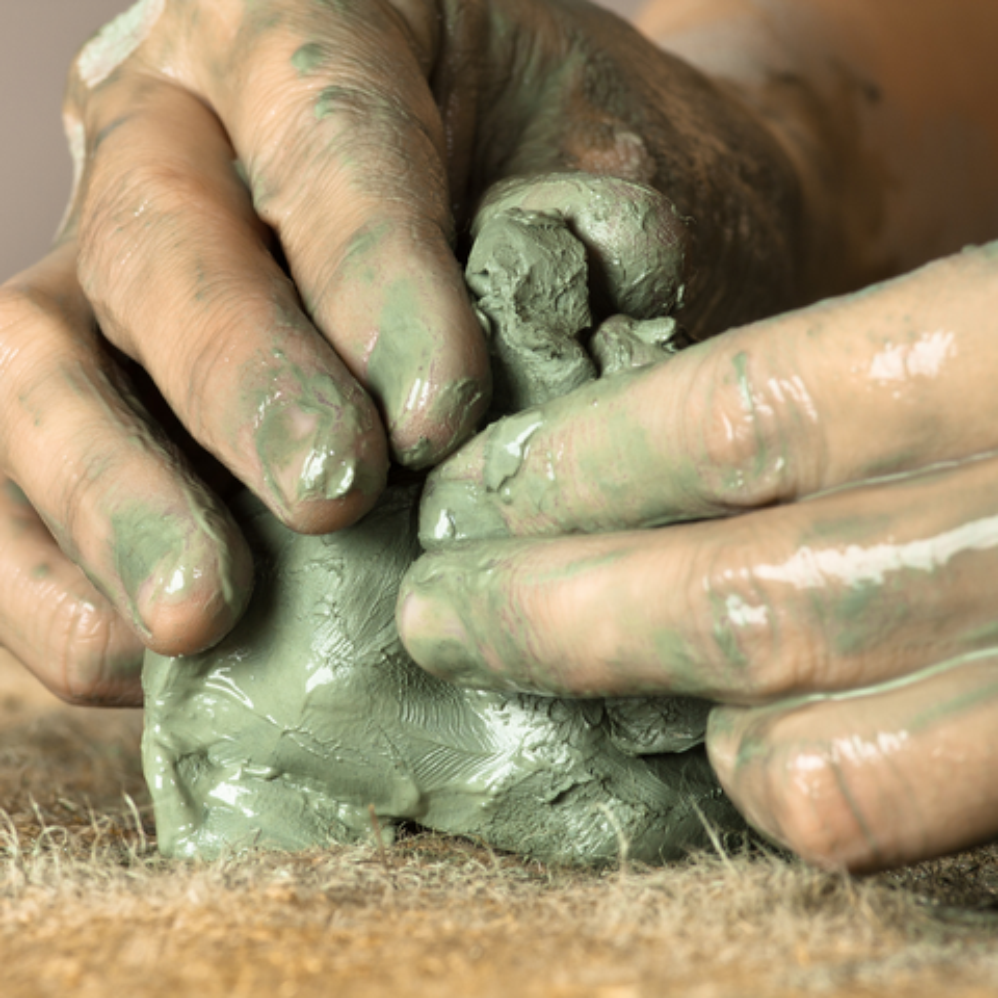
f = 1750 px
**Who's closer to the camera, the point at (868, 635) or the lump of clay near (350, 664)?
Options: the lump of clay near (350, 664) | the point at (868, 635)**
the point at (868, 635)

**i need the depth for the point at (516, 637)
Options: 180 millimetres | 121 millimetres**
180 millimetres

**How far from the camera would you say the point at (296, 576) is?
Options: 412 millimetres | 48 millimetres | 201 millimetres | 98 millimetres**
201 millimetres

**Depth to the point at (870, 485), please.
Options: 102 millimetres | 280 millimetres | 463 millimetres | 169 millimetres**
169 millimetres

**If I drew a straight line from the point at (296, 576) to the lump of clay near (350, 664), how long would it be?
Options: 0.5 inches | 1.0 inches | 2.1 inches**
0.5 inches

